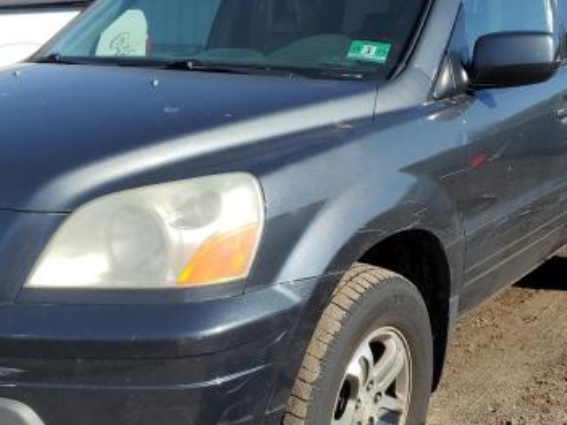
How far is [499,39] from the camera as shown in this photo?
10.0 ft

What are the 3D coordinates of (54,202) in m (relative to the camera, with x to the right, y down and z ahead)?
(-0.56, -0.02, 2.13)

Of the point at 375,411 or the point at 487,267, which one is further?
the point at 487,267

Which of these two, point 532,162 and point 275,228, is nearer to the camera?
point 275,228

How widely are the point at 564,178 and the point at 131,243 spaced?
2395mm

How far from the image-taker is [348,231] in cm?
245

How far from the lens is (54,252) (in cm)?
211

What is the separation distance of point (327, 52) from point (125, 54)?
85cm

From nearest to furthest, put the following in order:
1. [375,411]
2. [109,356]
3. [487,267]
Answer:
[109,356] < [375,411] < [487,267]

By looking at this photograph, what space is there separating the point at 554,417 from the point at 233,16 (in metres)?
2.10

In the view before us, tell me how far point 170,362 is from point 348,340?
1.99 feet

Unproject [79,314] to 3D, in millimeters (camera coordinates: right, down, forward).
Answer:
(-482, 241, 2076)

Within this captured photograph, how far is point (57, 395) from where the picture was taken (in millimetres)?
2098

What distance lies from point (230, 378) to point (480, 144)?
1440 millimetres

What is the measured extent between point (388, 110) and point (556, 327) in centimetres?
248

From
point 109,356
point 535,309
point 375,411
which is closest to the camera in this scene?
point 109,356

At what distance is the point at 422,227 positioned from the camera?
2827 mm

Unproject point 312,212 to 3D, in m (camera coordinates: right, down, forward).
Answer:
(0.08, 0.00, 2.37)

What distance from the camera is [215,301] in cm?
213

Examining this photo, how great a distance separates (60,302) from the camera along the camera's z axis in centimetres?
208

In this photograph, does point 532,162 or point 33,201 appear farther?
point 532,162

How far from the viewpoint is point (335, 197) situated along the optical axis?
8.01 feet

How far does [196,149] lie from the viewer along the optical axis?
2313 millimetres
